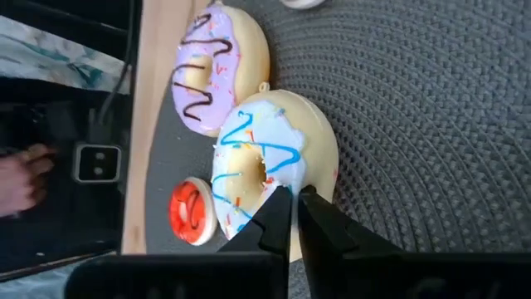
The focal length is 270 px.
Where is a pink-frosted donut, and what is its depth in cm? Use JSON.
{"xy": [221, 67], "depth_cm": 15.2}
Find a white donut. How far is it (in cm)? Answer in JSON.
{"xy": [275, 152], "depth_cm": 11.5}
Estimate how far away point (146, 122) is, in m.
0.30
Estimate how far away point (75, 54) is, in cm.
155.6
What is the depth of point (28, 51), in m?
1.45
